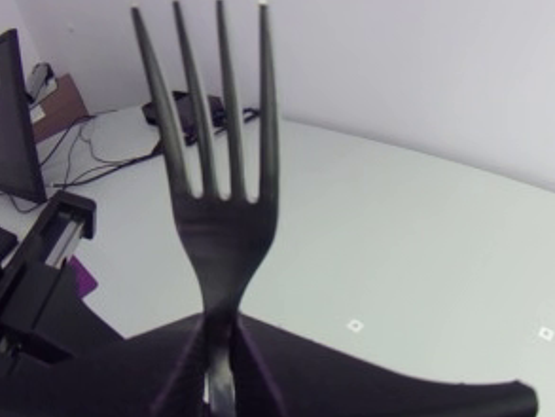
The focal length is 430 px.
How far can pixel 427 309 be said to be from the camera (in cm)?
48.8

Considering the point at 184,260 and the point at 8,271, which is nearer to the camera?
the point at 8,271

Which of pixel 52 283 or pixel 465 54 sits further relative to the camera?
pixel 465 54

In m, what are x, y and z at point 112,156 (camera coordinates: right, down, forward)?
(-0.431, -0.139, 1.070)

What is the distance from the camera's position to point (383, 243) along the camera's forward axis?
1.961 ft

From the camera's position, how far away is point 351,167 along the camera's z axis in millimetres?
770

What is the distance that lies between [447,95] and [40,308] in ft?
2.272

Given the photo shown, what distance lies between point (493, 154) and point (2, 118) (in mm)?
996

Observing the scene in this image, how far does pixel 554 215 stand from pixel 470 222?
5.48 inches

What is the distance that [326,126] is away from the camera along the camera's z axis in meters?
0.925

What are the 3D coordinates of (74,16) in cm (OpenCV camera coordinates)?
(-83.4, -82.3, 154.4)

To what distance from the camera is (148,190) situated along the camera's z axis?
0.876 metres

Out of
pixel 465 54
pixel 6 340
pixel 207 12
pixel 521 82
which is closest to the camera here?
pixel 6 340

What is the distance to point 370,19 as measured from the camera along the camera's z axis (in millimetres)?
687

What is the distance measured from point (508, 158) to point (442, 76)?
0.569 feet

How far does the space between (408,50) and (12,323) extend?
27.69 inches

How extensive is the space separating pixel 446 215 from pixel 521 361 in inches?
10.46

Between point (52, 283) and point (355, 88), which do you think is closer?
point (52, 283)

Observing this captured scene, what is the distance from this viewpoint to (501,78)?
577 millimetres

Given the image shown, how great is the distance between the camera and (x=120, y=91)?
1.635 meters

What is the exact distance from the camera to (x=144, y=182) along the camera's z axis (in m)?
0.906

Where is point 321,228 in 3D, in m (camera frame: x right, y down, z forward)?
(0.067, 0.030, 0.655)

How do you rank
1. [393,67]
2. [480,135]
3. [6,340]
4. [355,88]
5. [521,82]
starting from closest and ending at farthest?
[6,340] < [521,82] < [480,135] < [393,67] < [355,88]
